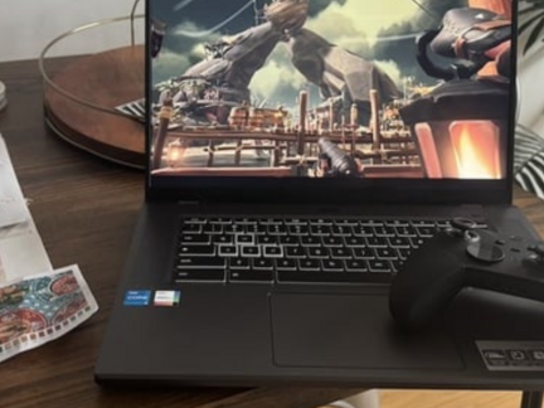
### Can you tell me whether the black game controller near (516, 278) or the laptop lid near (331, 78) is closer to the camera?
black game controller

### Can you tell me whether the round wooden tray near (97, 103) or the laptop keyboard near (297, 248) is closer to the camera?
laptop keyboard

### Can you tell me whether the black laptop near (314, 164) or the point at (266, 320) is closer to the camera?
point at (266, 320)

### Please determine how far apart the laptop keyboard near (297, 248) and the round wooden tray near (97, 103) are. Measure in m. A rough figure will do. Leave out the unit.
0.32

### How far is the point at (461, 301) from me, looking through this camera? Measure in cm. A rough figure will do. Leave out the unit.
92

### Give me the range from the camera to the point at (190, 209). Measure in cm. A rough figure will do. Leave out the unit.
105

